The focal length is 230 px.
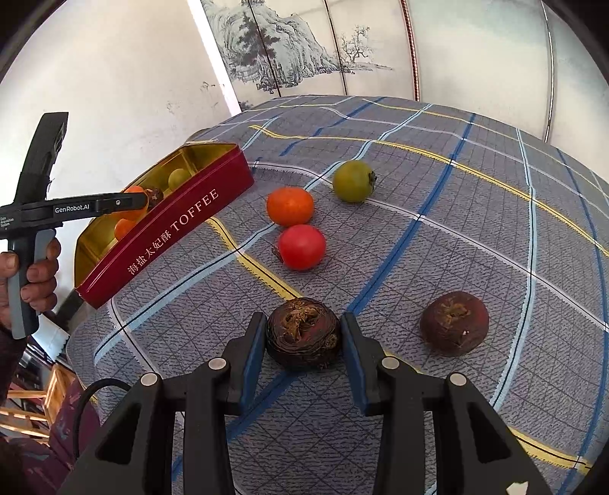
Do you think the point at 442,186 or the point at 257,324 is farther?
the point at 442,186

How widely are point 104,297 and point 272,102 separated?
71.3 cm

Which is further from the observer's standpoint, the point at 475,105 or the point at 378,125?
the point at 475,105

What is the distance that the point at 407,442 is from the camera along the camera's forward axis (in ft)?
0.13

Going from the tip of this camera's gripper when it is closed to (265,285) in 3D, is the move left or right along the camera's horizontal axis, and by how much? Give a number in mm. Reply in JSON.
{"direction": "left", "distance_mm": 27}

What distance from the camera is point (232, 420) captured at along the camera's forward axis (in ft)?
0.33

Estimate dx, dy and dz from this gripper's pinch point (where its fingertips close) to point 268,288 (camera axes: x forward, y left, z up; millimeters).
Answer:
(27, 25, 17)

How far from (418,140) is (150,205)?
38.7 centimetres

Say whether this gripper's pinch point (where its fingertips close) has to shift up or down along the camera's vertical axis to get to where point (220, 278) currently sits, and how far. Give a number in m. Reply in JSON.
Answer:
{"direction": "up", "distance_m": 0.022}

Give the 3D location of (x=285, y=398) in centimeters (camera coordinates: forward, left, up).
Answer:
(10.5, 0.9, -7.2)

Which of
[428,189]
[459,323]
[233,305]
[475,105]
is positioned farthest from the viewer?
[475,105]

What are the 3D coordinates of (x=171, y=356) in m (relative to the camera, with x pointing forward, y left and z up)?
(0.133, 0.091, -0.067)

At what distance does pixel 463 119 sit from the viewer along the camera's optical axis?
0.30m

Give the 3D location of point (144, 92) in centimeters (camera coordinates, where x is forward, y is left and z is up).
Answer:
(102.5, 110.2, 115.0)

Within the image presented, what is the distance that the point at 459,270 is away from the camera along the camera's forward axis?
0.13 m

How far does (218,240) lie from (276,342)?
0.357ft

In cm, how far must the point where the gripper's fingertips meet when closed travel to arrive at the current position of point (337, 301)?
2.4

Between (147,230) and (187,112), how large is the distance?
174.3 centimetres

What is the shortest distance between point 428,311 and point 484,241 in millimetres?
88

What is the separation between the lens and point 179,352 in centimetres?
13.6

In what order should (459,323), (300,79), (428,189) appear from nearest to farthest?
(459,323) → (428,189) → (300,79)

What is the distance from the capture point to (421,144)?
0.25 meters

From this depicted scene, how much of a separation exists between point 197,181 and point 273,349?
17.9 centimetres

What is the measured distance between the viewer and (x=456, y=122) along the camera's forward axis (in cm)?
29.3

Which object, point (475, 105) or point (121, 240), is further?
point (475, 105)

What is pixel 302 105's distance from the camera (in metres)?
0.50

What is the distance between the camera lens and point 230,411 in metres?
0.06
